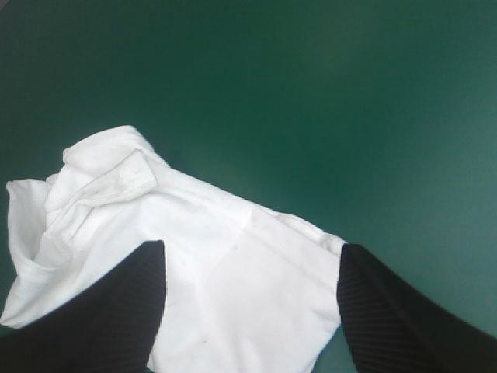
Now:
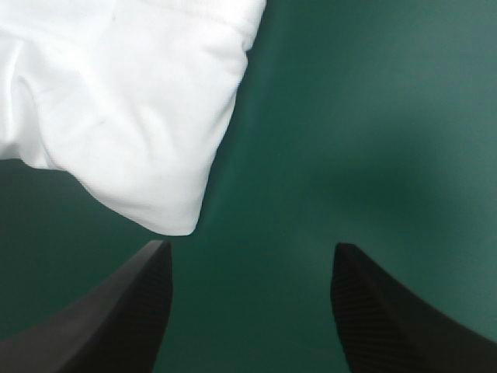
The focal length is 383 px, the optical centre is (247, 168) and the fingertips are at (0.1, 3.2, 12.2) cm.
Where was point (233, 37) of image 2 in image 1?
[334, 305]
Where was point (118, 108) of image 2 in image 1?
[221, 333]
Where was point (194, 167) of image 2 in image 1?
out of view
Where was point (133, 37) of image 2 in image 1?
[249, 274]
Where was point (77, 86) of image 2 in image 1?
[192, 303]
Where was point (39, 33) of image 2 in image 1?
[173, 245]
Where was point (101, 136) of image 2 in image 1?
[202, 356]
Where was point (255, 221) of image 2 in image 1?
out of view
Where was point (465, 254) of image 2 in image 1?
out of view
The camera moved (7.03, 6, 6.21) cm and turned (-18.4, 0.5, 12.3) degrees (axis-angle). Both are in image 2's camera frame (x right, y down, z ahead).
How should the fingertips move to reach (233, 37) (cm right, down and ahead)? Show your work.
In image 1: (334, 305)
Lens distortion: small
Without the rotation = (334, 305) rotated by (18.4, -0.5, -12.3) degrees = (339, 158)
Shift in y = 158 - 37 = 121 px
Pixels from centre = 158 - 168 = -10 px
Depth = (focal length * move down - pixels from centre * move ahead) / shift = (383 * 6 - (-10) * 6.21) / 121 = (2298 - (-62.1)) / 121 = 2360.1 / 121 = 19.5 cm
Right of the camera = (x - centre x) * depth / focal length = (233 - 247) * 19.5 / 383 = -0.7 cm
Down from the camera = (y - centre y) * depth / focal length = (37 - 168) * 19.5 / 383 = -6.7 cm
Offset = (right, down, depth) - fingertips = (-0.7, -6.7, 19.5) - (0.1, 3.2, 12.2) = (-0.8, -9.9, 7.3) cm
If I closed now, would that point be between the fingertips? no
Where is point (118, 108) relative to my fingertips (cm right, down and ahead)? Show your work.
In image 1: (221, 333)
Lens distortion: small
Without the rotation = (221, 333) rotated by (18.4, -0.5, -12.3) degrees = (240, 204)
Shift in x = 240 - 118 = 122 px
Pixels from centre = 240 - 247 = -7 px
Depth = (focal length * move right - pixels from centre * move ahead) / shift = (383 * 7.03 - (-7) * 6.21) / 122 = (2692.49 - (-43.47)) / 122 = 2735.96 / 122 = 22.4 cm
Right of the camera = (x - centre x) * depth / focal length = (118 - 247) * 22.4 / 383 = -7.5 cm
Down from the camera = (y - centre y) * depth / focal length = (108 - 168) * 22.4 / 383 = -3.5 cm
Offset = (right, down, depth) - fingertips = (-7.5, -3.5, 22.4) - (0.1, 3.2, 12.2) = (-7.6, -6.7, 10.2) cm
If I closed now, would that point be between the fingertips? no
